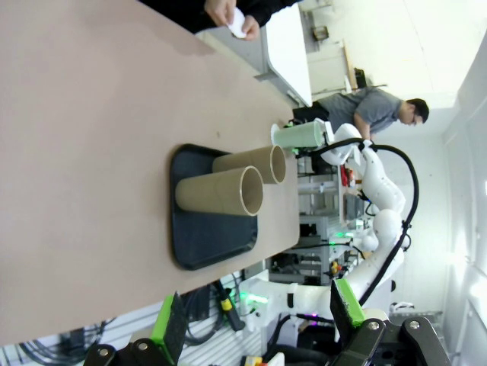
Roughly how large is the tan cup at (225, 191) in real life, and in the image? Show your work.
Physical size ≈ 16.8 cm
Edge pixels: (176, 191), (262, 191)
Size in the image = 262 − 176 = 86 px
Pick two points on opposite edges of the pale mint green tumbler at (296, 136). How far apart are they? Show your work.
Physical size ≈ 7.5 cm
Edge pixels: (296, 126), (298, 147)
Size in the image = √((298 − 296)² + (147 − 126)²) = 21 px
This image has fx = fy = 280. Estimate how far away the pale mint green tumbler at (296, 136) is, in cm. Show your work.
Depth = focal length × physical size / size in the image = 280 × 7.5 / 21 = 100.0 cm
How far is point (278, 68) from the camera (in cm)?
102.5
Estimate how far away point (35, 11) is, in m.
0.256
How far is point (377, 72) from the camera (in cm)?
381.3
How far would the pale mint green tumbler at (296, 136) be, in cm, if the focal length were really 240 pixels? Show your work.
Depth = focal length × physical size / size in the image = 240 × 7.5 / 21 = 85.7 cm
